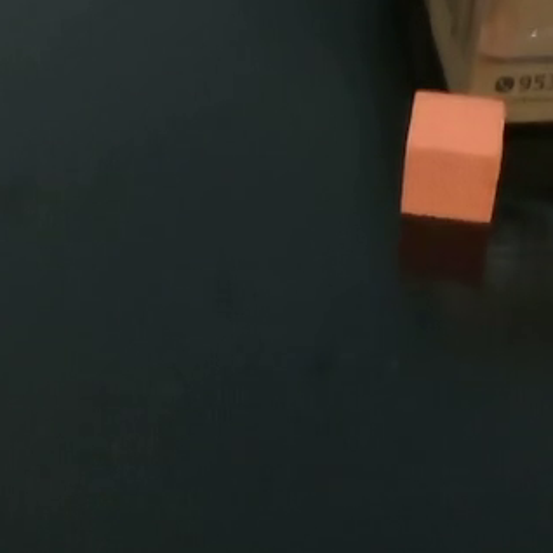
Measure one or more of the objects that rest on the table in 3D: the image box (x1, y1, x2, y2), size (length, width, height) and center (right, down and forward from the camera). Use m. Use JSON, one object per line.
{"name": "orange cube", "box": [400, 92, 504, 283], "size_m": [0.062, 0.037, 0.037], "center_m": [0.069, -0.036, 0.418]}

